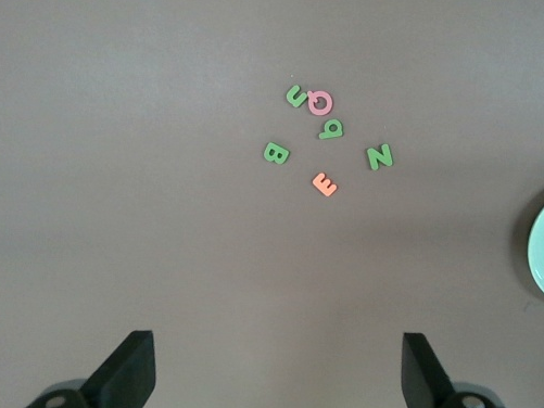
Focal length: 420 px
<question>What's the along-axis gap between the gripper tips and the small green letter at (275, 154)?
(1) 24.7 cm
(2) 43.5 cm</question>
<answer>2</answer>
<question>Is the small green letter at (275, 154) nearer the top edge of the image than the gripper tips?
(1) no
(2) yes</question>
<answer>2</answer>
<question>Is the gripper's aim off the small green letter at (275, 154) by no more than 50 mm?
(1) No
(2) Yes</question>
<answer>1</answer>
